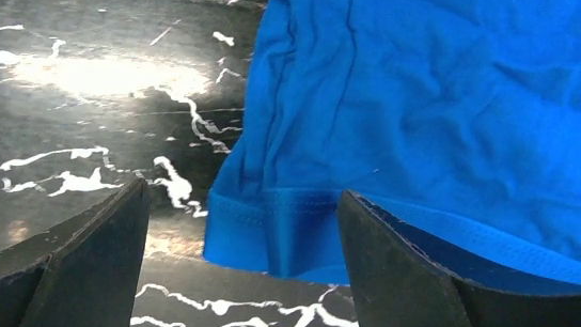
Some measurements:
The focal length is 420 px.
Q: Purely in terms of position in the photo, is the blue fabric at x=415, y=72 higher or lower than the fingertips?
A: In the photo, the blue fabric at x=415, y=72 appears higher than the fingertips.
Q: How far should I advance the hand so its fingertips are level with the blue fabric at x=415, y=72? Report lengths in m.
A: The blue fabric at x=415, y=72 is 0.034 m ahead.
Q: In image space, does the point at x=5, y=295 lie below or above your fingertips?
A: The point at x=5, y=295 appears below the fingertips in the shot.
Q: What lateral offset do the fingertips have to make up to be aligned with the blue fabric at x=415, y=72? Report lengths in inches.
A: Maybe 2.5 in right.
